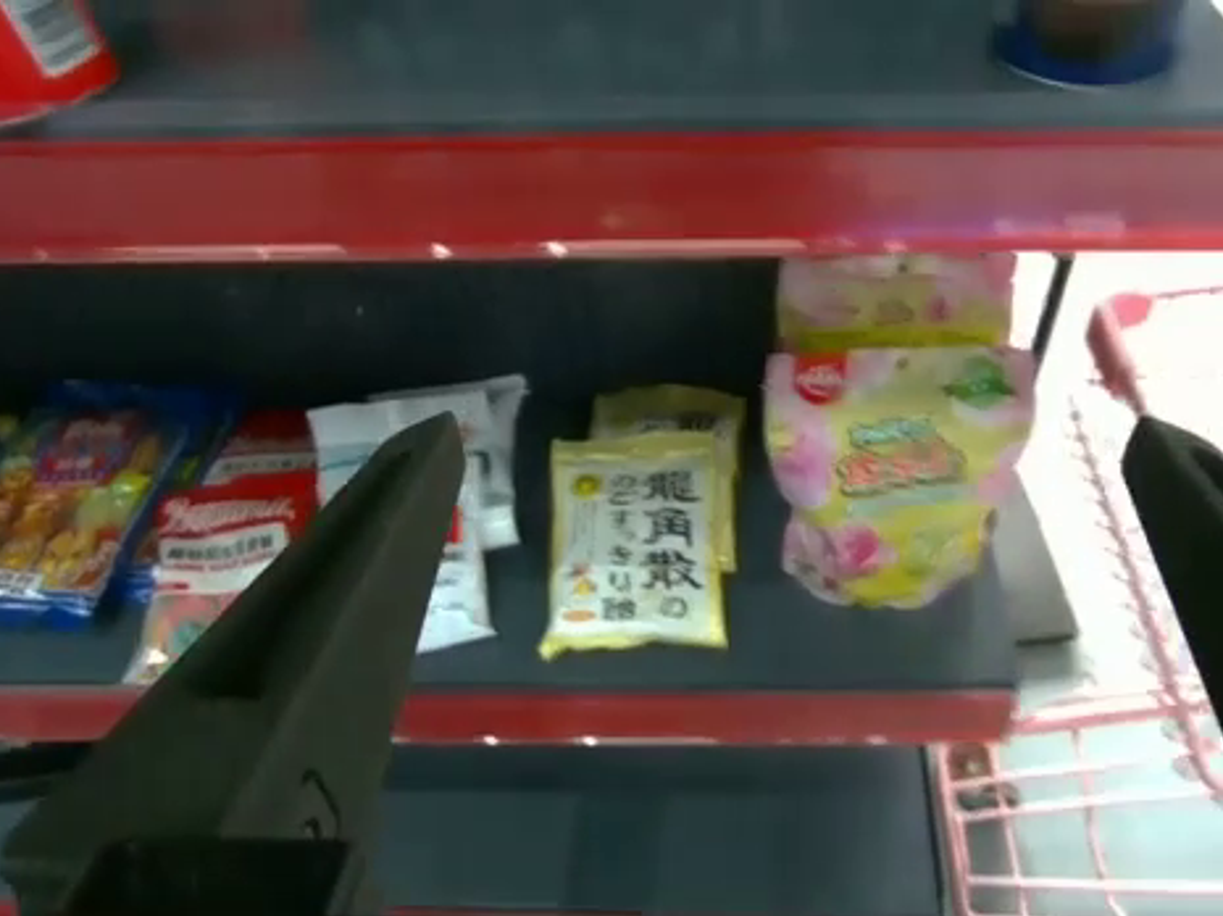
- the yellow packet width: 116 mm.
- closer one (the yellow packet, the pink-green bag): The pink-green bag.
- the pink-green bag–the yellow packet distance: 208 mm.
